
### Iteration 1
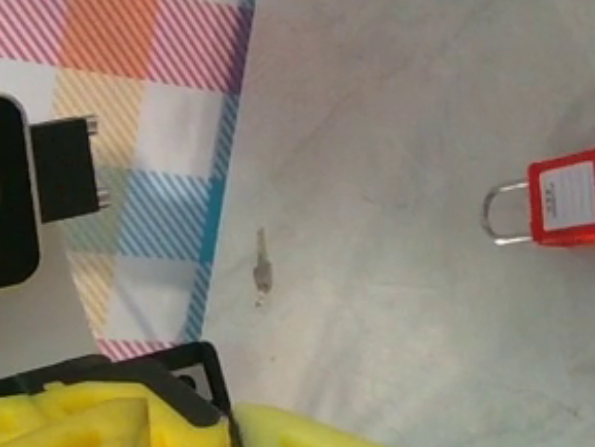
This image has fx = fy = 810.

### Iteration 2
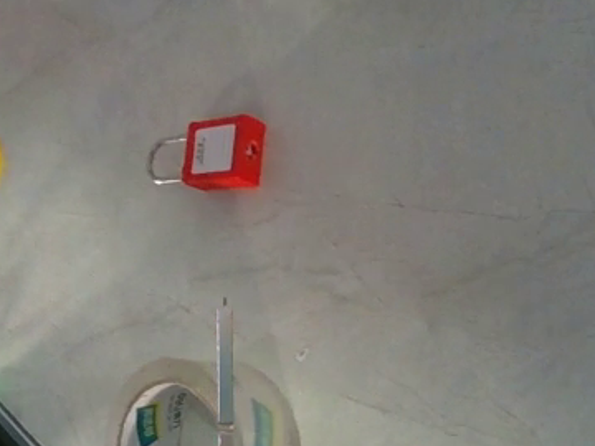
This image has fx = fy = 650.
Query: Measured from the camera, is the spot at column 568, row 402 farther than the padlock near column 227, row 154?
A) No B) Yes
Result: A
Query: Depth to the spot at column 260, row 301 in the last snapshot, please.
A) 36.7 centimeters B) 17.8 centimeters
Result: A
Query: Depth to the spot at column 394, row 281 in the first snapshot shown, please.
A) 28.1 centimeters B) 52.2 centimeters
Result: B
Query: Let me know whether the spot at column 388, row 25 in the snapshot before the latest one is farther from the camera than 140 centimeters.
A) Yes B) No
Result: B
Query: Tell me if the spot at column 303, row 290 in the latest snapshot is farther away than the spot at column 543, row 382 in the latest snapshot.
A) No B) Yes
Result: B
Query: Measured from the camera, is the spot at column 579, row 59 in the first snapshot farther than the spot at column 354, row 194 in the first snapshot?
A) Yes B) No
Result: B
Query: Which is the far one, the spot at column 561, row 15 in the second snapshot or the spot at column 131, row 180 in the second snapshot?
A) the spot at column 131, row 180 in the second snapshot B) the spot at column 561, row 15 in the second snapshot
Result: A
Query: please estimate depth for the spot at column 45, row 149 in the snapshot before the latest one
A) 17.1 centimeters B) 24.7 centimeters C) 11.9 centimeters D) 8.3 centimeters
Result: A
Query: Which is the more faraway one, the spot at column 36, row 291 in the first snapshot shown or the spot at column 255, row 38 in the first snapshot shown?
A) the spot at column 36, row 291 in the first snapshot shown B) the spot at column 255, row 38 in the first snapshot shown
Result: B
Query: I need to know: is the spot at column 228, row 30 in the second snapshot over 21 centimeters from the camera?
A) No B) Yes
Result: B
